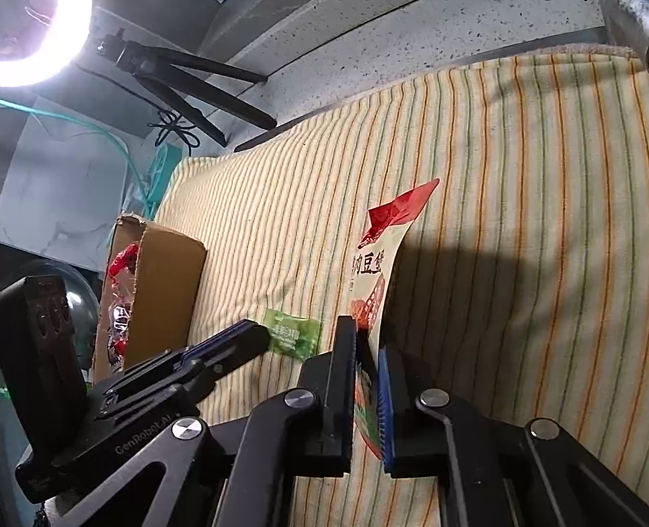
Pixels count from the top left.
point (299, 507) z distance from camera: 18.1 centimeters
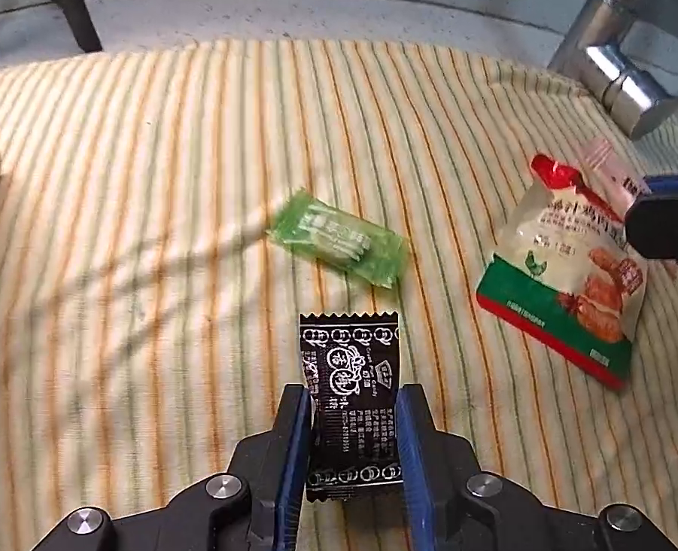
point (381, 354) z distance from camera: 12.4 centimeters
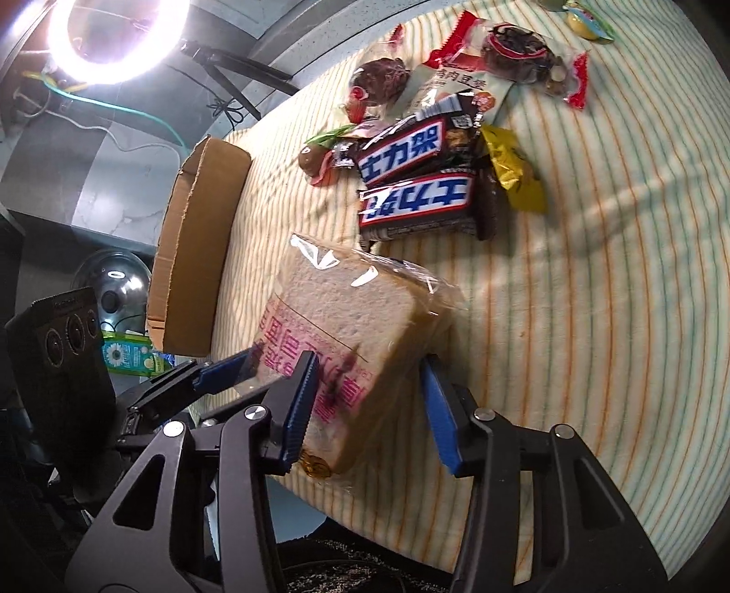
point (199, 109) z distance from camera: 45.6 centimeters
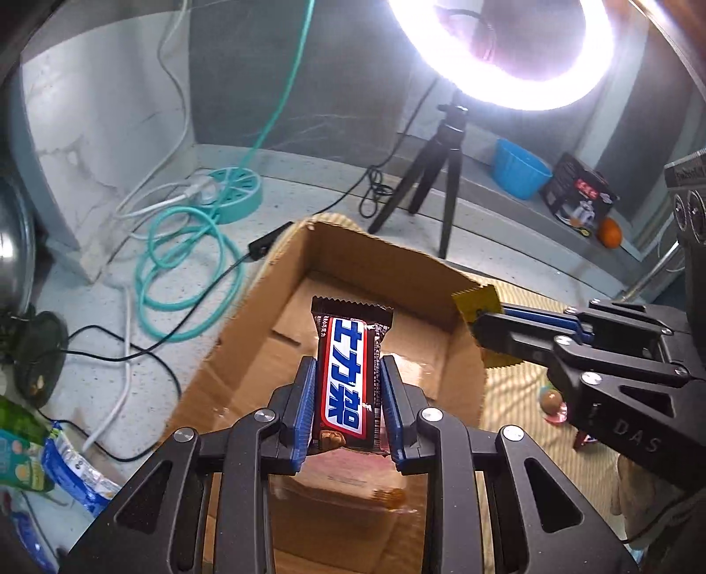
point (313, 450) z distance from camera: 9.7 centimeters
